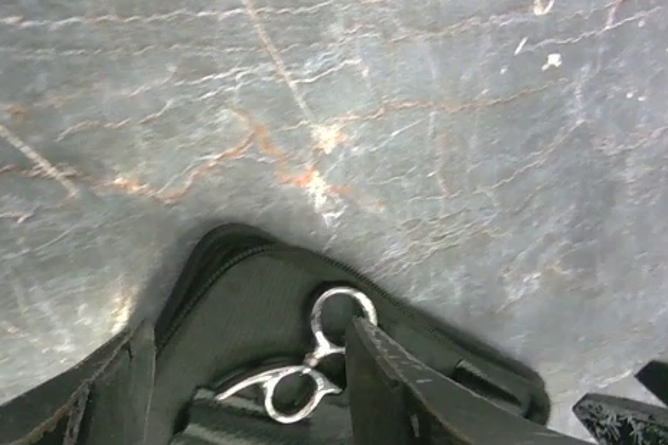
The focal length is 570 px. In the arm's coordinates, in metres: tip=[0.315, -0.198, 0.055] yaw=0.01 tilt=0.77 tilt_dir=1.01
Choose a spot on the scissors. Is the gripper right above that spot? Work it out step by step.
Scissors: pixel (268, 378)
Going straight down, the gripper lands at: (193, 294)
Gap right in the image ≈ 0.027 m
Gap up in the image ≈ -0.034 m
Image right, in the arm's axes = (cos(yaw), sin(yaw)) = (cos(0.01), sin(0.01)) = (1.000, 0.010)
Image up, in the arm's axes = (-sin(yaw), cos(yaw)) = (-0.010, 1.000)
Move = gap right × image right + gap up × image up = 0.027 × (1.000, 0.010) + (-0.034) × (-0.010, 1.000) = (0.027, -0.034) m
New position = tip + move = (0.315, -0.198) + (0.027, -0.034) = (0.342, -0.232) m
Length of the move = √(0.027² + (-0.034)²) = 0.043 m
Lined up (within 0.02 m)? 0.043 ≥ 0.02, so no
